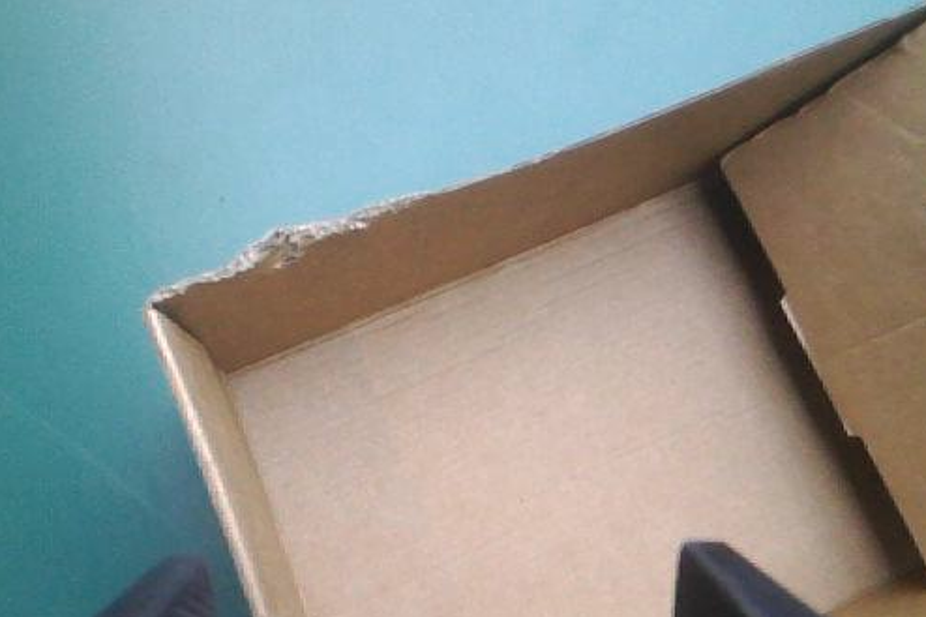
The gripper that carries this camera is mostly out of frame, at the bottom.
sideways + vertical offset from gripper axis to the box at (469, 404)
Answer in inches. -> Move 0.5in to the right and 2.6in down.
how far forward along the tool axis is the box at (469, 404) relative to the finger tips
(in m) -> Close to 0.230m.
